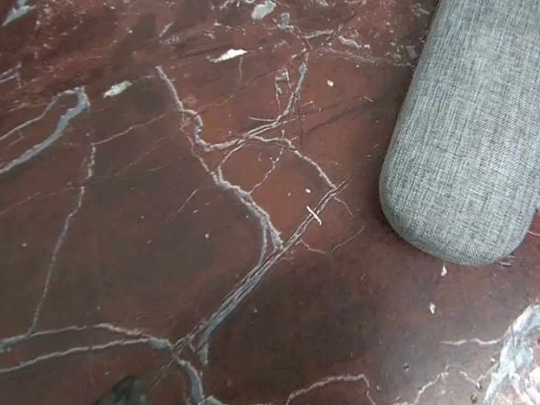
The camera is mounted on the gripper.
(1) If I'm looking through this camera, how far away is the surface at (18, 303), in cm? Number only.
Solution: 17.9
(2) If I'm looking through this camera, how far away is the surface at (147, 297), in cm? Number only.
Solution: 17.7
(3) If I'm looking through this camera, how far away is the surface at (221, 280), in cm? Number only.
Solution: 17.6
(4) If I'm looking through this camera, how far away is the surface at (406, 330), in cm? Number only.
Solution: 16.8
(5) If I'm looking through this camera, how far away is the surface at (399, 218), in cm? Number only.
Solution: 15.4
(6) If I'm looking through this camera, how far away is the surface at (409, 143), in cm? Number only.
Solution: 15.4
